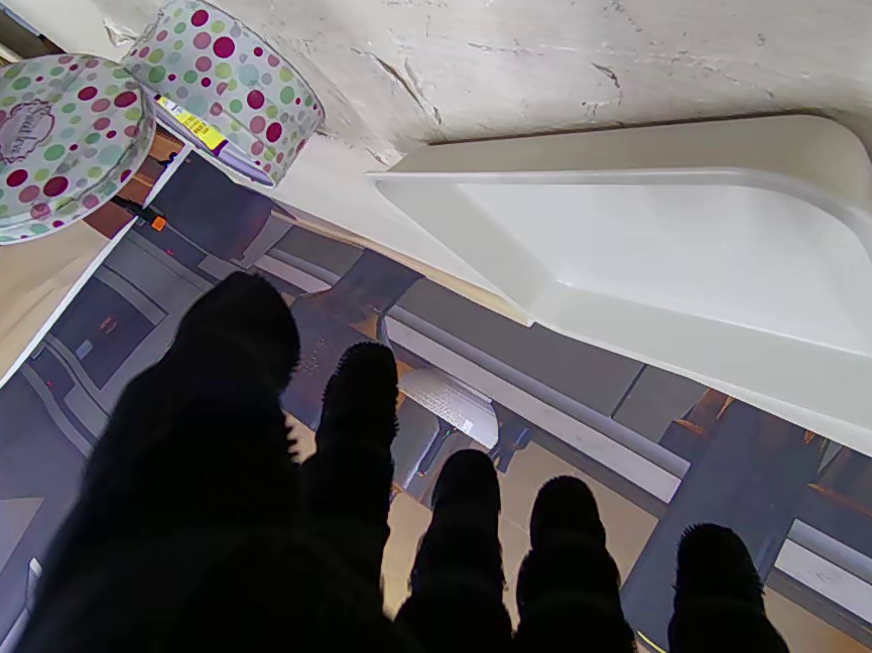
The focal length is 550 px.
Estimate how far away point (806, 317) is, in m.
0.29
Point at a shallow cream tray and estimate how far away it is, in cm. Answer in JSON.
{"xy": [705, 261], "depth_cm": 29.9}
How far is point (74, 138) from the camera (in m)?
0.30
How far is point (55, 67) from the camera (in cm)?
32.6
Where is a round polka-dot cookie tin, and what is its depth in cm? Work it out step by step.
Location: (227, 83)
Opposite edges: (198, 117), (264, 43)
Size in the image = √((264 - 198)² + (117 - 43)²) = 99 px
True size ≈ 6.6 cm
Distance = focal length × true size / size in the image = 550 × 6.6 / 99 = 36.7 cm
